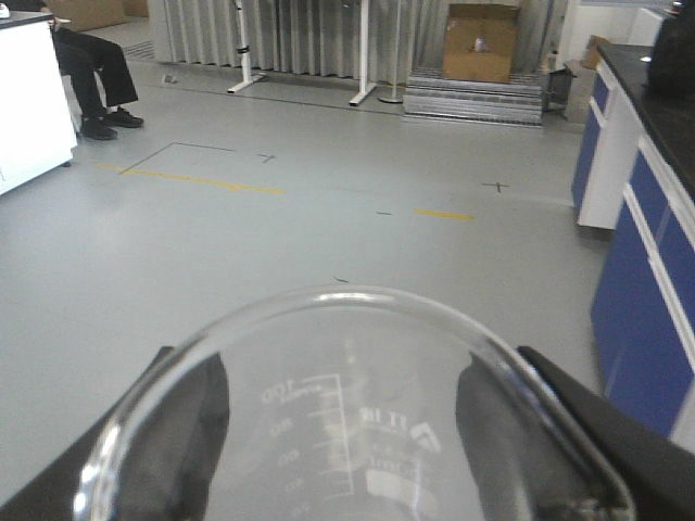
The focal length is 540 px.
> What's the as-the-crow-flies distance from point 503,256 to the grey floor @ 218,250 (centimetres)? Use a full sentence.
The estimated distance from the grey floor @ 218,250 to point 503,256 is 117.7 centimeters.
> Report the depth value at point 48,122. In centimetres, please. Use a full sentence.
Along the camera's viewing axis, point 48,122 is 273.5 centimeters out.
> How far is point 260,454 to point 333,395 (centimetres)? Use a full sentence.
The direct distance between point 260,454 and point 333,395 works out to 1.8 centimeters.
> how far past the grey floor @ 218,250 is point 381,200, depth-wise
In centimetres, please. Use a full sentence.
Measured from the camera, point 381,200 sits behind the grey floor @ 218,250 by 46.1 centimeters.
